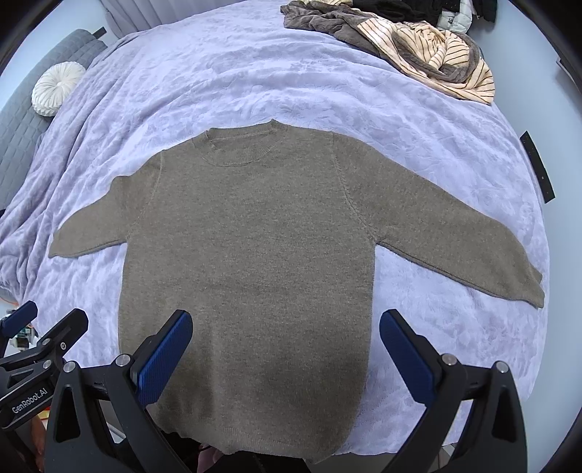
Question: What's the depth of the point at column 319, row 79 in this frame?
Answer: Roughly 0.353 m.

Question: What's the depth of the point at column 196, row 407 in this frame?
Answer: Roughly 0.252 m.

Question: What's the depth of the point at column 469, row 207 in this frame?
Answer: Roughly 0.267 m.

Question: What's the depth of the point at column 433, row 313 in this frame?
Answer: Roughly 0.249 m.

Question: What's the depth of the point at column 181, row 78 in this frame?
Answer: Roughly 0.444 m.

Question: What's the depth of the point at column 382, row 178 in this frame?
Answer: Roughly 0.309 m.

